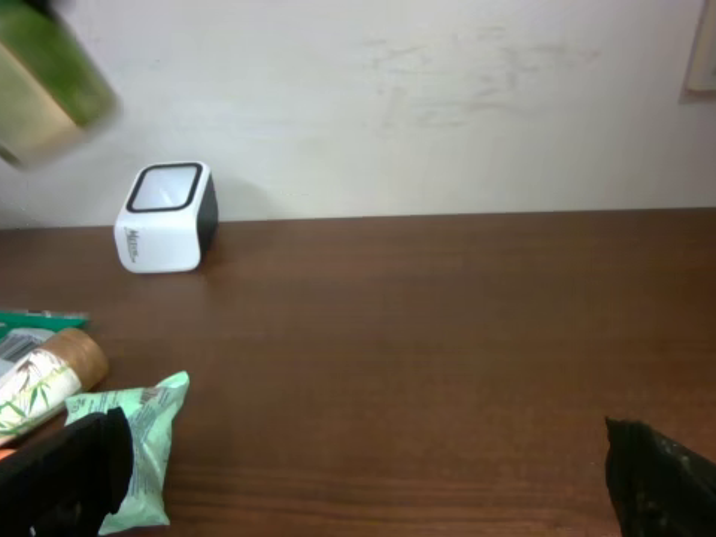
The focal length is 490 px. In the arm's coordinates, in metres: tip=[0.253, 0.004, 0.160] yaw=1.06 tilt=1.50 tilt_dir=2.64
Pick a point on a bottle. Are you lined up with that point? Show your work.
Bottle: at (14, 75)
Where the gripper would land, going straight down: below the picture
Gap right in the picture ≈ -0.152 m
Gap up in the picture ≈ 0.163 m
Picture right, in the arm's axes = (cos(yaw), sin(yaw)) = (cos(1.06), sin(1.06)) = (0.489, 0.872)
Picture up, in the arm's axes = (-sin(yaw), cos(yaw)) = (-0.872, 0.489)
Move = gap right * picture right + gap up * picture up = -0.152 * (0.489, 0.872) + 0.163 * (-0.872, 0.489) = (-0.216, -0.053) m
Target = tip + move = (0.253, 0.004) + (-0.216, -0.053) = (0.037, -0.049) m
Distance to move = sqrt((-0.216)^2 + (-0.053)^2) = 0.222 m
Lined up (within 0.02 m)? 0.222 >= 0.02, so no
